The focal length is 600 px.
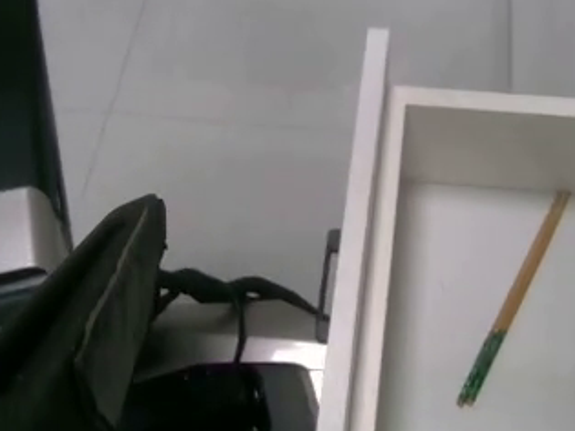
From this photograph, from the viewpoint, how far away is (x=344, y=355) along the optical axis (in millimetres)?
395

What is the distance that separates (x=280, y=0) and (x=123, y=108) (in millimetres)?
380

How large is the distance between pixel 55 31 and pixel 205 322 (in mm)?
866

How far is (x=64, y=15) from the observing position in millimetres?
1353

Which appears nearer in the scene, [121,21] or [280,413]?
[280,413]

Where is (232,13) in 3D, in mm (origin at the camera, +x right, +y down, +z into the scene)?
(-108, -412, 1242)

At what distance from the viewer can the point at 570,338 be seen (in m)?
0.508

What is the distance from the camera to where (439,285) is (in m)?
0.546

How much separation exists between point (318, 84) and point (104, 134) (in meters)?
0.425

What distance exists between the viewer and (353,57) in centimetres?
112.0

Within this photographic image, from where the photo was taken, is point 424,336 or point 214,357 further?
point 214,357

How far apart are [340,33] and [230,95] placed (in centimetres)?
24.1

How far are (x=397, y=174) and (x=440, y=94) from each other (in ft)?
0.272

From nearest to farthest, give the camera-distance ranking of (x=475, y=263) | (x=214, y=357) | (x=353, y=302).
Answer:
(x=353, y=302) → (x=475, y=263) → (x=214, y=357)

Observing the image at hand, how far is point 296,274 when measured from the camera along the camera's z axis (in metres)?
0.970

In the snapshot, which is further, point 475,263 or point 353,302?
point 475,263

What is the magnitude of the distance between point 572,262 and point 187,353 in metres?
0.470

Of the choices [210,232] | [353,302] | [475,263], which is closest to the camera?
[353,302]

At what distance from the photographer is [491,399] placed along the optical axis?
499 millimetres

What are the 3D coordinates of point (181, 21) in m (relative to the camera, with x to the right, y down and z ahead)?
(-0.215, -0.402, 1.270)

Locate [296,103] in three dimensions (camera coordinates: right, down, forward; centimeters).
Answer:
(2.0, -20.7, 110.9)

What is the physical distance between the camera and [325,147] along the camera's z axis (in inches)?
41.50

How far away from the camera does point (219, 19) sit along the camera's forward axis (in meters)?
1.244
